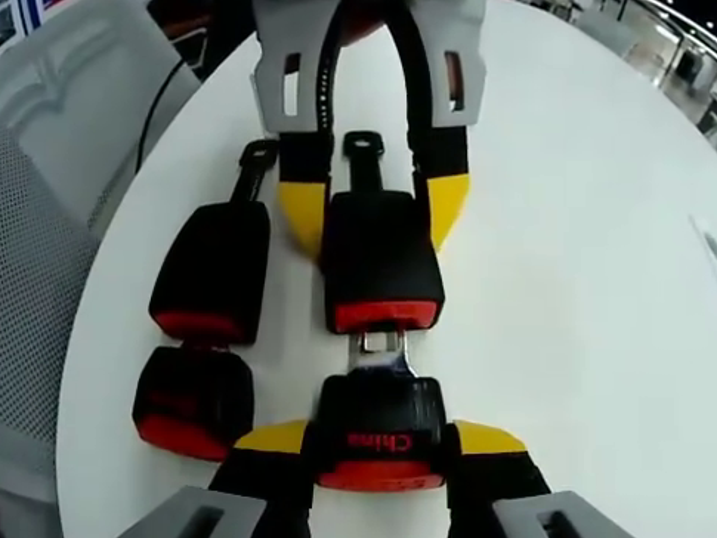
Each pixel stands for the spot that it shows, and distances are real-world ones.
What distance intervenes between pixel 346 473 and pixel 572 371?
139mm

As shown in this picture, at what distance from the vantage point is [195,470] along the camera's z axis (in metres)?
0.117

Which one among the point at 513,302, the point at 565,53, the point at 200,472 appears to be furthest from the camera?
the point at 565,53

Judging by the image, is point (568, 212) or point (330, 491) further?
point (568, 212)

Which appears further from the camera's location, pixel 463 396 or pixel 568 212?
pixel 568 212

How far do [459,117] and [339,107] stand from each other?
0.569 ft

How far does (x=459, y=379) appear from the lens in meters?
0.146

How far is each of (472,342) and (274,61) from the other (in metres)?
0.164

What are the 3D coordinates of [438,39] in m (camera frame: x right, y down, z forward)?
(0.033, -0.098, 0.104)

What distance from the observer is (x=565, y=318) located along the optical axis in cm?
16.2

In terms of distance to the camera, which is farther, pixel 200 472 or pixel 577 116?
pixel 577 116

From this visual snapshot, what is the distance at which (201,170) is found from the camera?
0.726 ft

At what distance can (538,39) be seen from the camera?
0.496m

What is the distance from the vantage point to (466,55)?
109 millimetres

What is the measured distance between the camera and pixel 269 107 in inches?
4.58

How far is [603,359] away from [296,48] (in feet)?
0.773

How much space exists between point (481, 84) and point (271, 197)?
14.7 centimetres

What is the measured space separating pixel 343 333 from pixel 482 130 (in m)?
0.228

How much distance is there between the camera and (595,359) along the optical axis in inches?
5.81

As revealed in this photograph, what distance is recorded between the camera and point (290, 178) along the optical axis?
0.450 ft

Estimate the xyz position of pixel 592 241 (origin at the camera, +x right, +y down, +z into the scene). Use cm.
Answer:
(18.1, -2.2, 19.4)

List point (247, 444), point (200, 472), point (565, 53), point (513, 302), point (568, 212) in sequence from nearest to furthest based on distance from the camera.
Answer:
point (247, 444)
point (200, 472)
point (513, 302)
point (568, 212)
point (565, 53)

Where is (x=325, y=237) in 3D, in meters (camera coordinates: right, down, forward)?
(-0.016, -0.016, 0.154)
